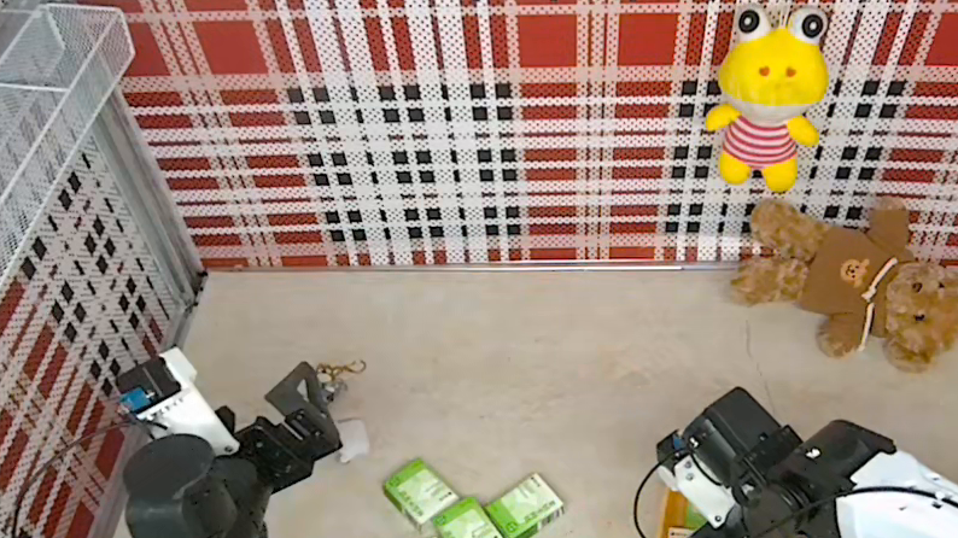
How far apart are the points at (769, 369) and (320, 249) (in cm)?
65.0
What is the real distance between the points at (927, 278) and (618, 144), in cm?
41.8
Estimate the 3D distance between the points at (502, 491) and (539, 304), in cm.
30.4
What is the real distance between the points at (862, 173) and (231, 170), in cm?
83.2
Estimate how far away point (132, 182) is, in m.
1.102
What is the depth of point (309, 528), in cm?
99.0
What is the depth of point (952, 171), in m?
1.168
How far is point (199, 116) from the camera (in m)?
1.088
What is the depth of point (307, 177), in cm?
117.1
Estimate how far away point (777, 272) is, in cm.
114.1
